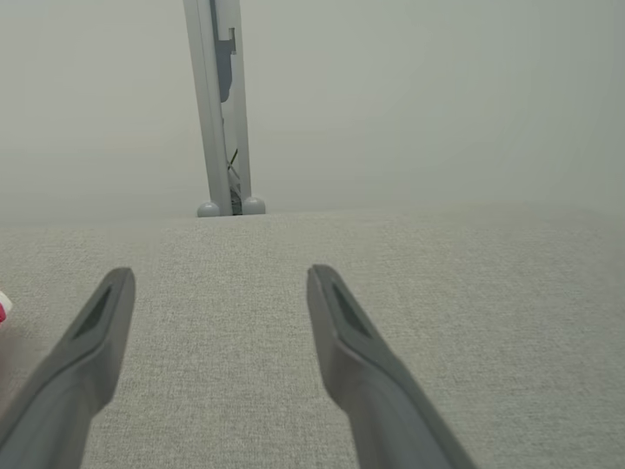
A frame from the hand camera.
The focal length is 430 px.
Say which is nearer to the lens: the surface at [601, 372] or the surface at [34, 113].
the surface at [601, 372]
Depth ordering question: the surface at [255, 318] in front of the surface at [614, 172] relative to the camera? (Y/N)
Y
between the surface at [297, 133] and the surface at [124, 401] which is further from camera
the surface at [297, 133]
